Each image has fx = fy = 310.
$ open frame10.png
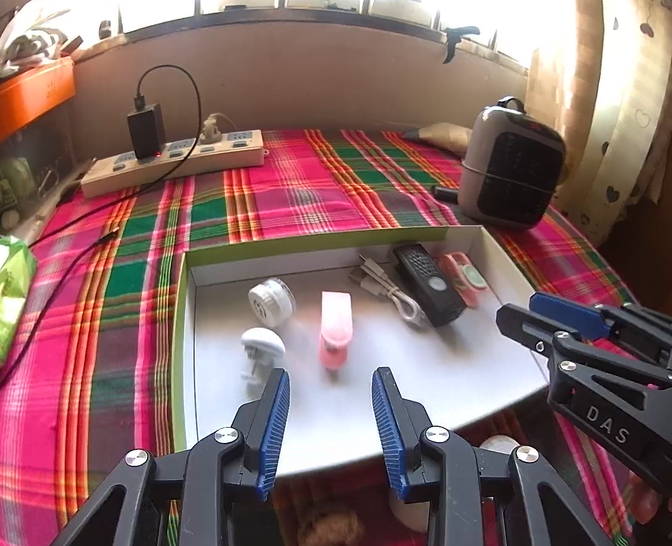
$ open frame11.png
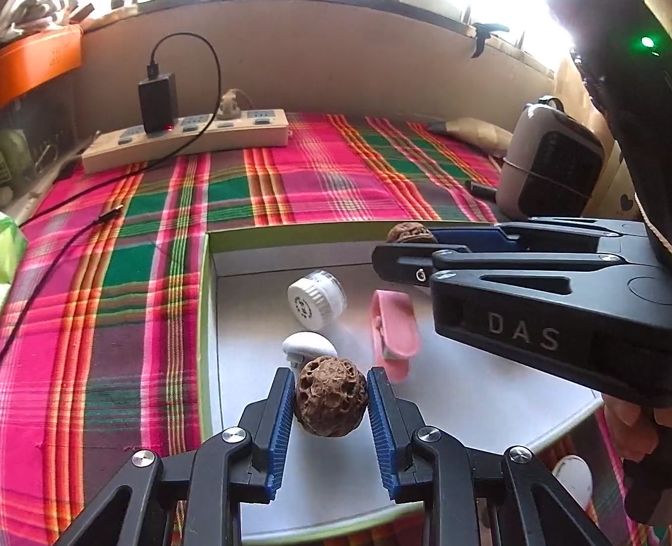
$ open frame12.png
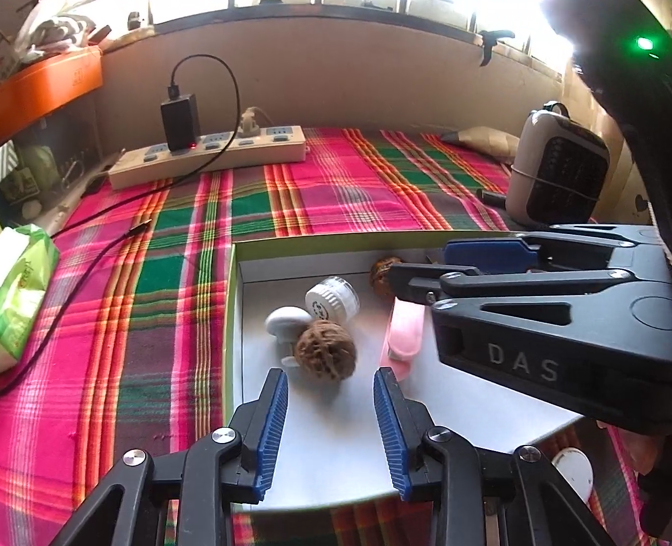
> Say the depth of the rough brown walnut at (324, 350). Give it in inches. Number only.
5.5
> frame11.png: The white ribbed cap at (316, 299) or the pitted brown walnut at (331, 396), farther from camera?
white ribbed cap
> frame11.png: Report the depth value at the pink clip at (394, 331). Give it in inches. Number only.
5.4
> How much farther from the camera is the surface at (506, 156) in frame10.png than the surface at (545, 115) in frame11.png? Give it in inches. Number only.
1.9
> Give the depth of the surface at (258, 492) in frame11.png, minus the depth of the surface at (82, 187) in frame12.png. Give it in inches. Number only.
-10.3
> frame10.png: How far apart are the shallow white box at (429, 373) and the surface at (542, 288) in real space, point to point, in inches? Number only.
6.9
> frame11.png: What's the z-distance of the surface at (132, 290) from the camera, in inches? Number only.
6.3
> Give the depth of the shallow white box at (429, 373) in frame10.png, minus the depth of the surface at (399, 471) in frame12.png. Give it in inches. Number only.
4.4
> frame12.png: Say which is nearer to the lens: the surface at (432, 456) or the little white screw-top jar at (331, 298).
surface at (432, 456)
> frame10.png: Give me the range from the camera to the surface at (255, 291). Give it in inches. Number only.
7.0
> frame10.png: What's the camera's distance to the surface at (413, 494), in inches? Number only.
2.4
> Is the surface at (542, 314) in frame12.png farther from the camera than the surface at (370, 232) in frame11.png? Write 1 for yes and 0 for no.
0
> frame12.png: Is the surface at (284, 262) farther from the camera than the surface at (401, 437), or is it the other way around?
surface at (284, 262)
